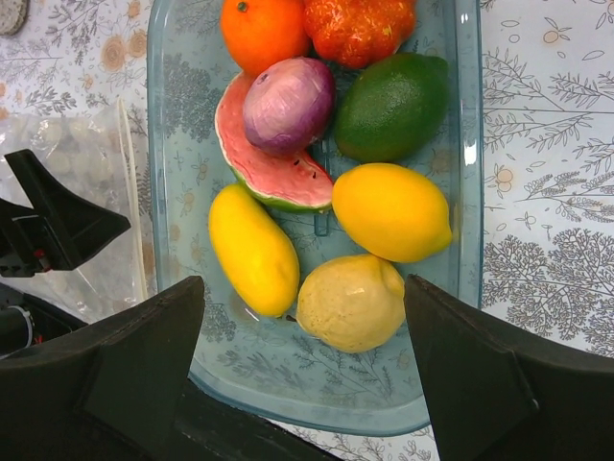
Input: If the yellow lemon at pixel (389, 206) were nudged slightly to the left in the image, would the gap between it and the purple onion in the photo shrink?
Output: yes
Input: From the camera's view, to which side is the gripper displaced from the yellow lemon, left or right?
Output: left
